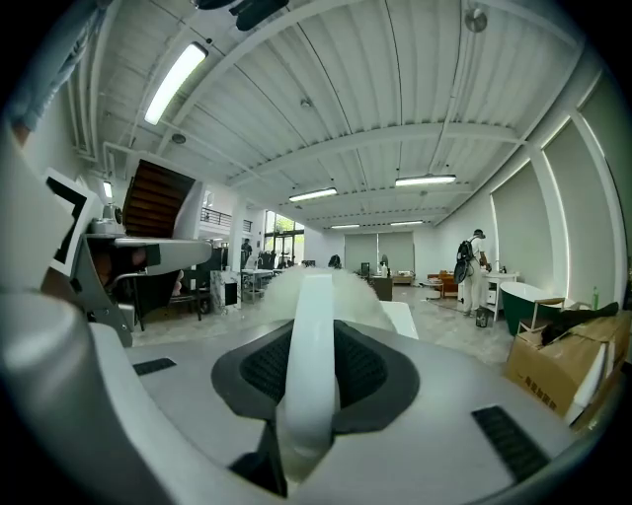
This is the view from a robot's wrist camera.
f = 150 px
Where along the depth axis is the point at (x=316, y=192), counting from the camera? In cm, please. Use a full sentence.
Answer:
Seen from the camera, the point at (x=316, y=192) lies at a depth of 316.5 centimeters.
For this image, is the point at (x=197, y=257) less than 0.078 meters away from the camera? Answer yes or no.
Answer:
No
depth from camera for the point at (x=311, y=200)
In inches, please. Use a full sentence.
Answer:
The point at (x=311, y=200) has a depth from the camera of 169.3 inches.
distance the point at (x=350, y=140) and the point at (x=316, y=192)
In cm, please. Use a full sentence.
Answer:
The Euclidean distance from the point at (x=350, y=140) to the point at (x=316, y=192) measures 142.7 centimeters.
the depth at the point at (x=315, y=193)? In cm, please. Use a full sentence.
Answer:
Seen from the camera, the point at (x=315, y=193) lies at a depth of 320.3 centimeters.
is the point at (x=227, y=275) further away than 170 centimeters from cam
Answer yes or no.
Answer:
Yes
